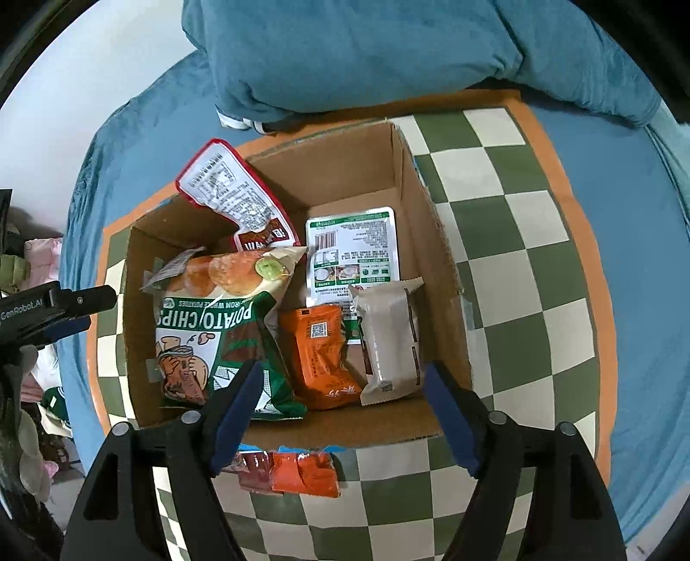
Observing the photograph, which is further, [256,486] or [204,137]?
[204,137]

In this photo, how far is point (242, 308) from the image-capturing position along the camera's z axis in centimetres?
23.8

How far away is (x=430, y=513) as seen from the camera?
0.723ft

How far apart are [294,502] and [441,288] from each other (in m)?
0.30

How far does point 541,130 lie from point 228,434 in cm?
47.6

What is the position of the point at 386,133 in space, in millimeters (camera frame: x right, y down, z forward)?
(39, -144, 208)

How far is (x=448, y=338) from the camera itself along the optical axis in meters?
0.20

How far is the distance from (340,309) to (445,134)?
0.886 feet

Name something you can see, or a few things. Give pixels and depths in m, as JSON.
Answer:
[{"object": "potato chips bag", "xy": [215, 327], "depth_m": 0.241}, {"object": "orange packet", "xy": [321, 358], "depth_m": 0.247}, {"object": "beige wrapped bar", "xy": [390, 340], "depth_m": 0.236}, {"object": "mat", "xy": [517, 302], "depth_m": 0.249}]

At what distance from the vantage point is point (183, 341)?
0.23 m

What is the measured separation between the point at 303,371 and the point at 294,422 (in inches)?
2.05

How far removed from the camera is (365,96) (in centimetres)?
25.1

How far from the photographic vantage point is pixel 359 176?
267mm

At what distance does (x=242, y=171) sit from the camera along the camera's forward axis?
0.22 m

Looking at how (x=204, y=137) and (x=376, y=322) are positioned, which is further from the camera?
(x=204, y=137)

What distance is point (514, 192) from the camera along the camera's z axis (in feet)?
0.87

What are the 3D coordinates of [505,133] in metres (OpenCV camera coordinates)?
(0.229, -0.226, 0.274)

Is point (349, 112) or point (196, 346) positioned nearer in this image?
point (196, 346)
